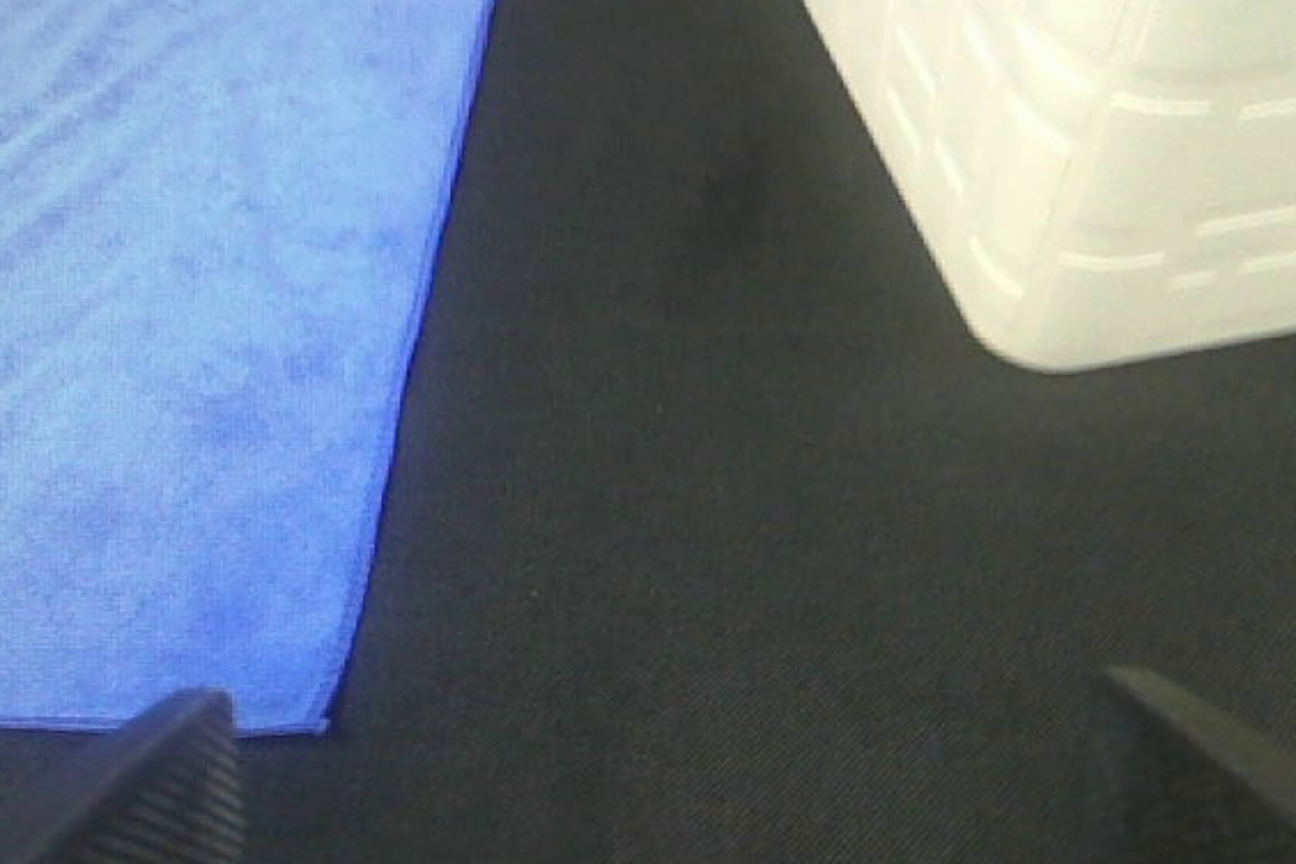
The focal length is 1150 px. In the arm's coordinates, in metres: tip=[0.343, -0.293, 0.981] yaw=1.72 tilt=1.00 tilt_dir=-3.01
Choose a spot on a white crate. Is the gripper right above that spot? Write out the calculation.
White crate: pixel (1134, 141)
Where the gripper would land: below the image
Offset right in the image ≈ 0.142 m
Offset up in the image ≈ 0.217 m
Image right, in the arm's axes = (cos(yaw), sin(yaw)) = (cos(1.72), sin(1.72)) = (-0.149, 0.989)
Image up, in the arm's axes = (-sin(yaw), cos(yaw)) = (-0.989, -0.149)
Move = offset right * image right + offset up * image up = 0.142 * (-0.149, 0.989) + 0.217 * (-0.989, -0.149) = (-0.236, 0.108) m
New position = tip + move = (0.343, -0.293) + (-0.236, 0.108) = (0.107, -0.185) m
Length of the move = sqrt((-0.236)^2 + 0.108^2) = 0.260 m
Lined up (within 0.02 m)? 0.260 >= 0.02, so no
